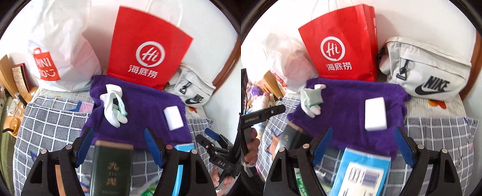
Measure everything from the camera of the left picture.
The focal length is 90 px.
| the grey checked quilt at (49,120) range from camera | 21.6 cm. |
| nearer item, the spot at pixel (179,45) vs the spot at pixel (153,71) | The spot at pixel (179,45). |
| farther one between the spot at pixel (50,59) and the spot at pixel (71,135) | The spot at pixel (71,135). |
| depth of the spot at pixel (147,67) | 26.8 cm. |
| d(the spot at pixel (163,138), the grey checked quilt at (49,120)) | 35.7 cm. |
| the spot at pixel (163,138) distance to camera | 25.7 cm. |
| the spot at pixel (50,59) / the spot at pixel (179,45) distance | 33.6 cm. |
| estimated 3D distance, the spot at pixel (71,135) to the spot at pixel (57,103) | 11.9 cm. |
